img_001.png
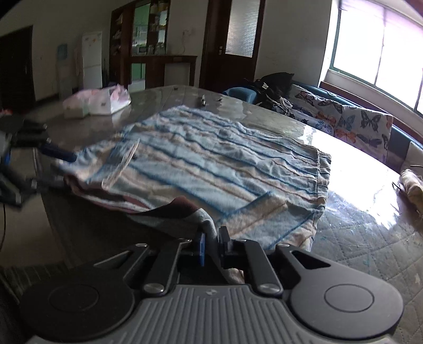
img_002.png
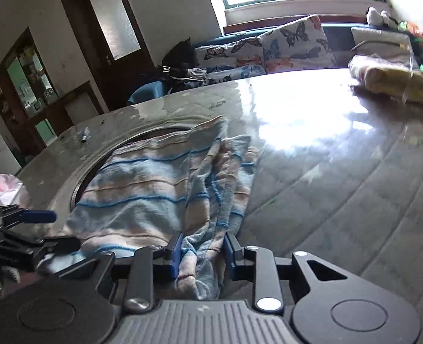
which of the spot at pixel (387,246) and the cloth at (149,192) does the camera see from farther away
cloth at (149,192)
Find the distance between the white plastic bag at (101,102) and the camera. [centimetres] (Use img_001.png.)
45.1
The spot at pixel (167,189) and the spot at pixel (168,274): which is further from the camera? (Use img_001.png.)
spot at pixel (167,189)
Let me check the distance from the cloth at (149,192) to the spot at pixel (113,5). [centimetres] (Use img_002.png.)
297.6
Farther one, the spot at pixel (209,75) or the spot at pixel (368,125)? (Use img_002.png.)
spot at pixel (209,75)
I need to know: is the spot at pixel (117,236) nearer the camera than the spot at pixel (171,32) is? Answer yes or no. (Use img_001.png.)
Yes
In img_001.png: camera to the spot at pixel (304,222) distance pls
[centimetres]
21.5
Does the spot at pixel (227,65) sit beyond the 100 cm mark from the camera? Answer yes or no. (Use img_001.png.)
Yes
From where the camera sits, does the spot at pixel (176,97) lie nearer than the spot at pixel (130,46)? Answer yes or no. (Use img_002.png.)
Yes
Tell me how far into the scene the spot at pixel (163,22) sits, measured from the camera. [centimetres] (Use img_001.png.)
267.8
